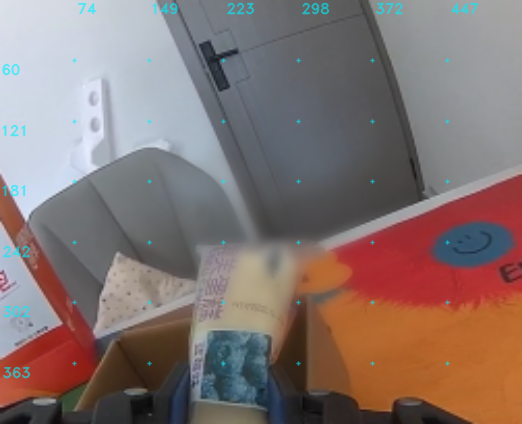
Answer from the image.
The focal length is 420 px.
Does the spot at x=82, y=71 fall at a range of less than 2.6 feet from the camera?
No

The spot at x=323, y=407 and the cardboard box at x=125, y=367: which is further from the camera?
The cardboard box at x=125, y=367

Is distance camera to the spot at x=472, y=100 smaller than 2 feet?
No

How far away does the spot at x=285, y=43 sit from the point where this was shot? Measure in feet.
Approximately 6 feet

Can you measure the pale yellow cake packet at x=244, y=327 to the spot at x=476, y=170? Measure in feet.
Approximately 5 feet

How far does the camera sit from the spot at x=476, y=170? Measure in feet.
Approximately 5 feet

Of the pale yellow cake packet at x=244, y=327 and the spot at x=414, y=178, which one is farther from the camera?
The spot at x=414, y=178

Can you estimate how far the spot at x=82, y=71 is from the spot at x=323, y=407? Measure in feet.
Approximately 6 feet

